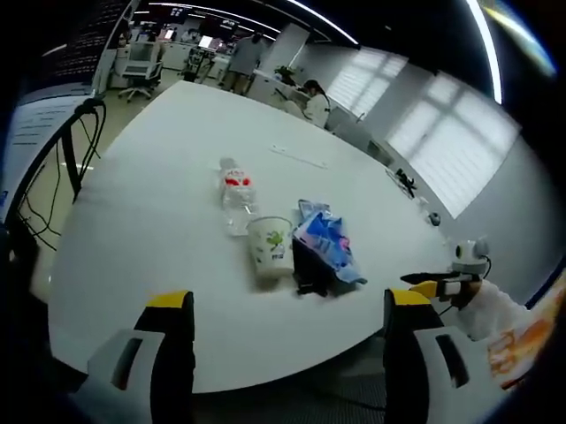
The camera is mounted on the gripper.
If I'm looking through this camera, how far away is the white table near <159, 221>?
1) 24.6 cm 2) 35.0 cm 3) 70.8 cm 4) 49.8 cm
Answer:
1
What distance is there between the paper cup near <270, 249> and the white table near <159, 221>?
1) 37.2 cm 2) 18.4 cm 3) 9.1 cm
Answer:
2
How much distance separates the camera from the thin white strip near <301, 157>?
1) 67.4 cm 2) 36.6 cm 3) 10.8 cm 4) 19.9 cm
Answer:
1
Is the gap between the camera and the point at <243, 109> smaller than 30 cm?
1) Yes 2) No
Answer:
2
Say whether the point at <217, 74> is located less than 490 cm from the camera that shot this.
1) Yes 2) No
Answer:
1
In terms of depth, which comes first from the camera: the paper cup near <270, 249> or the point at <269, 53>?
1) the point at <269, 53> 2) the paper cup near <270, 249>
Answer:
2
Which one is more in the foreground, the point at <173, 124> or the point at <325, 173>?
1) the point at <173, 124> 2) the point at <325, 173>
Answer:
1
